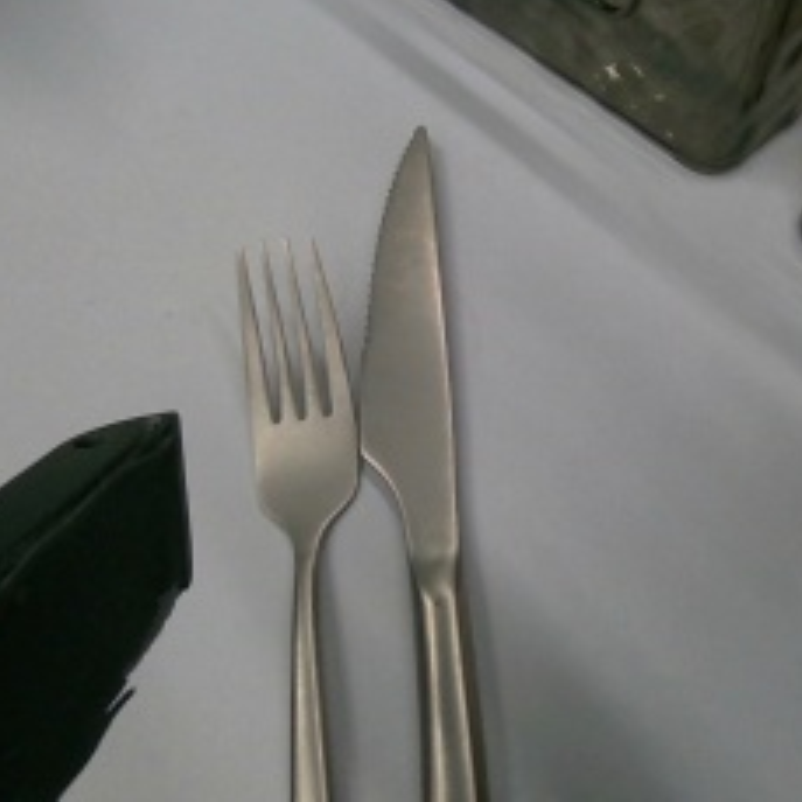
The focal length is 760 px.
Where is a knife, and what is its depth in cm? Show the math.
Pixel: (408, 443)
Edge pixels: (374, 471), (455, 465)
Span in the image = sqrt((455 - 374)**2 + (471 - 465)**2) = 81 px
Real span ~ 1.8 cm
Distance from the camera = focal length * real span / span in the image = 760 * 1.8 / 81 = 16.9 cm
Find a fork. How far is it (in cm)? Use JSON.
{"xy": [306, 429], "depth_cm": 17.3}
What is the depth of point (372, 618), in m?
0.153
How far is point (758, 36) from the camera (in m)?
0.169
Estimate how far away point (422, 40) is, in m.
0.233
